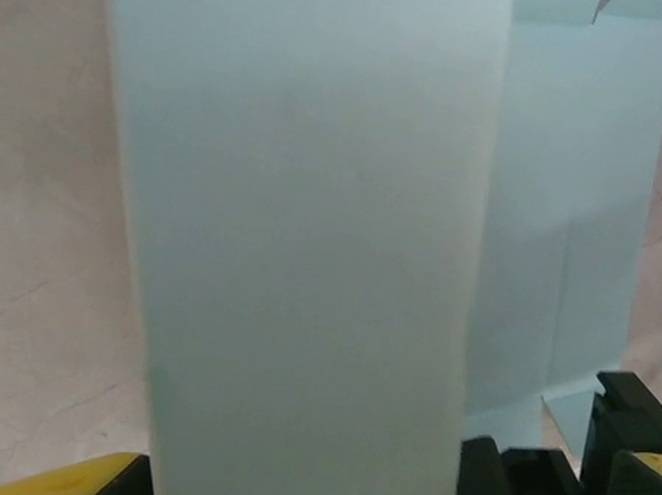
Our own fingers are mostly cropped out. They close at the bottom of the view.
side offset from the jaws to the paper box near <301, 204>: left: 1 centimetre
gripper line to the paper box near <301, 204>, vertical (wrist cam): up: 5 centimetres
